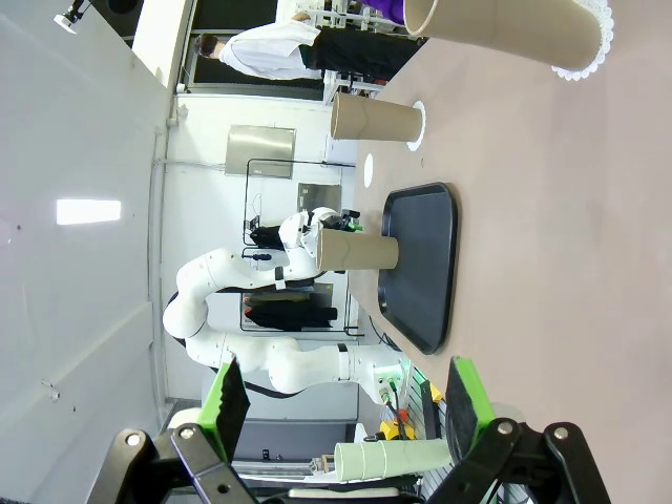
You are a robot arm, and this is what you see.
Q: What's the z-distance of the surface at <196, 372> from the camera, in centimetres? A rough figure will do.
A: 442 centimetres
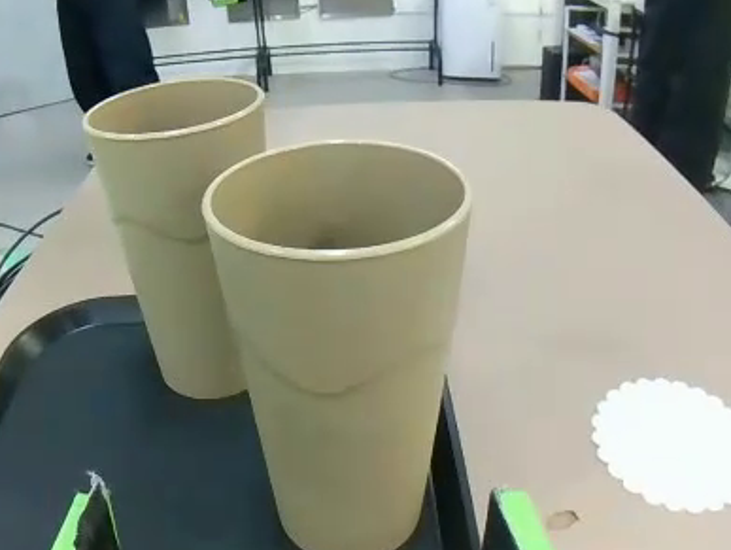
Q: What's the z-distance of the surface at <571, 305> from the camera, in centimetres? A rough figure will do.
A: 44 centimetres
